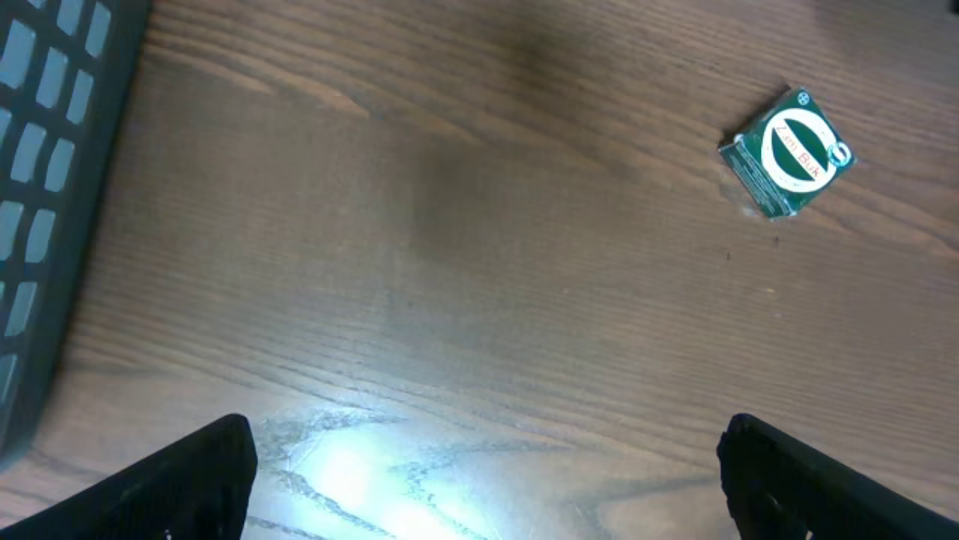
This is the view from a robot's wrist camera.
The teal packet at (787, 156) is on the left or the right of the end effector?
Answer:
right
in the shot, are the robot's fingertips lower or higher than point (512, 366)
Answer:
lower
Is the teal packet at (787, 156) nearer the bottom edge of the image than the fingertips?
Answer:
no
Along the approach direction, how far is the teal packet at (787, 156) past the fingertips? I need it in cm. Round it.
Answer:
25
